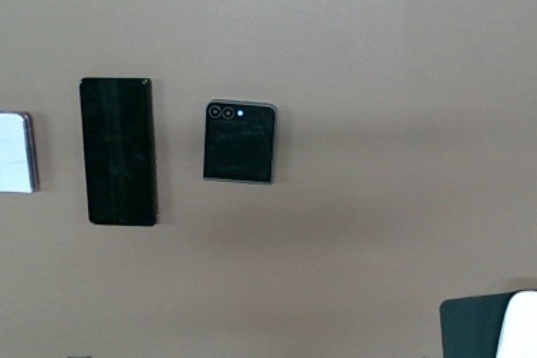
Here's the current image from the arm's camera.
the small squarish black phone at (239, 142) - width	71 mm
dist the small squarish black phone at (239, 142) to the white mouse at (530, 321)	375 mm
